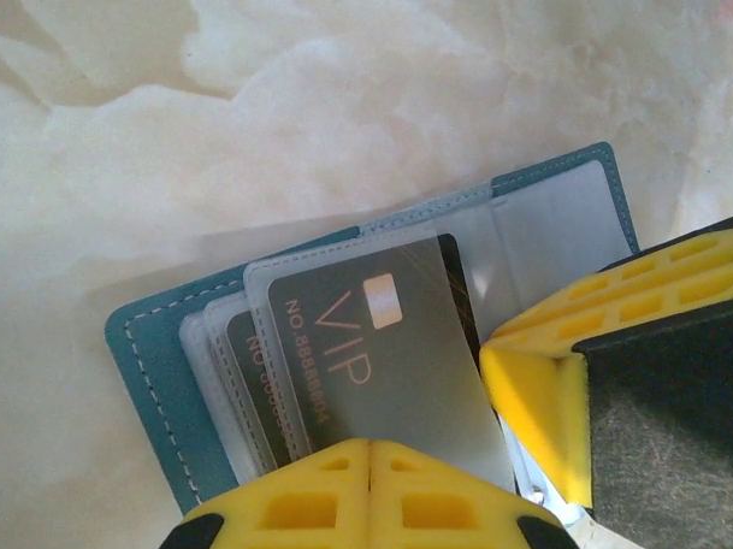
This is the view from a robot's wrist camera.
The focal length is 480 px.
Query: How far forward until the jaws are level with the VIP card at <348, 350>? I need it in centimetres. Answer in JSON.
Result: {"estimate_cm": 1.5}
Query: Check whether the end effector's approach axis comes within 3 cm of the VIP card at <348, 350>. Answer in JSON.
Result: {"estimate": true}
